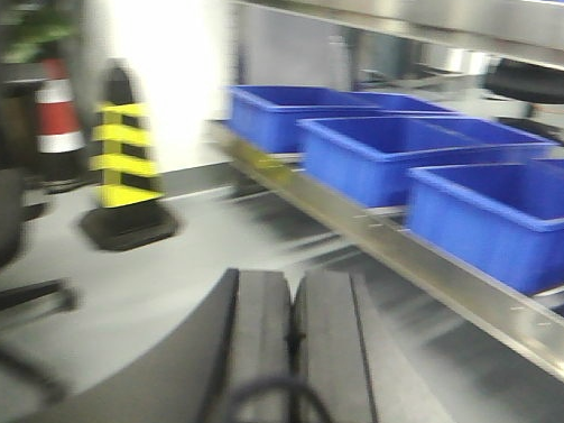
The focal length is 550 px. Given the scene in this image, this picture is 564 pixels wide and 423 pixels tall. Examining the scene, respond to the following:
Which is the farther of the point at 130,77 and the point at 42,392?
the point at 130,77

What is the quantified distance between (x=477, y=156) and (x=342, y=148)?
15.47 inches

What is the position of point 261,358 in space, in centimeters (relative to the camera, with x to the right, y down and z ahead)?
(-0.3, 2.4, 9.3)

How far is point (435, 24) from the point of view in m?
1.224

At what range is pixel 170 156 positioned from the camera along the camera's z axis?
216.1 centimetres

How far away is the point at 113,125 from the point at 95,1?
0.642 metres

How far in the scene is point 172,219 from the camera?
2.020 m

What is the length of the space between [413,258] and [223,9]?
3.991 feet

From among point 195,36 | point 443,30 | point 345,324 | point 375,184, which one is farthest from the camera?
point 195,36

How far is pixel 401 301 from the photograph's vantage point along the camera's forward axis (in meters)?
1.701

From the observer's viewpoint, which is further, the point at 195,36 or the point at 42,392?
the point at 195,36

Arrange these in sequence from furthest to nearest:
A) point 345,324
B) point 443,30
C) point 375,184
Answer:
point 375,184 → point 443,30 → point 345,324

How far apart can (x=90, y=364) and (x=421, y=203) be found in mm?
902

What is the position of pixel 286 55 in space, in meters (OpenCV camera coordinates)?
(0.019, -0.639, 2.255)

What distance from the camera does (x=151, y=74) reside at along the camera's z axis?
2003 mm

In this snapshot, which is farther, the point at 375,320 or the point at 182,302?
the point at 182,302

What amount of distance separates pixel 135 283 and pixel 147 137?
0.498 m

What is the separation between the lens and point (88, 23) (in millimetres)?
2215

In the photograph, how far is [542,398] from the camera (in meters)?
1.369

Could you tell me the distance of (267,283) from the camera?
0.377ft

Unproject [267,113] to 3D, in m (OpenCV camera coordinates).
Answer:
(-0.047, -0.320, 1.808)

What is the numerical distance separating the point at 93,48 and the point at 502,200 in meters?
1.648

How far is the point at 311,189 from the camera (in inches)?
65.87
